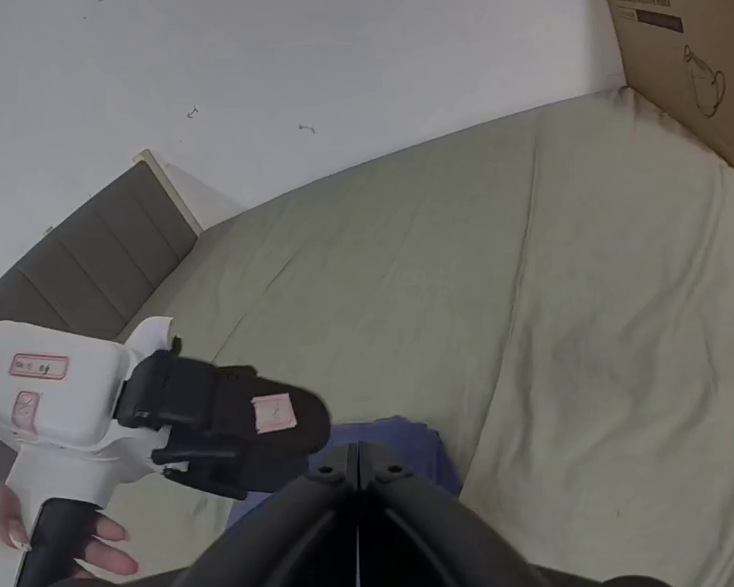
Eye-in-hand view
What's the camera's distance to the spot at (426, 103)? Roughly is fine.
Answer: approximately 1.03 meters
how far away is the spot at (288, 95) from the camera in this shot
Roughly is fine.
Answer: approximately 1.08 meters
please estimate depth for the spot at (20, 419)
Roughly is fine.
Answer: approximately 0.15 meters
What is the direct line distance between the spot at (582, 446) and the spot at (288, 95)? Roughly is fine.
Answer: approximately 1.14 meters
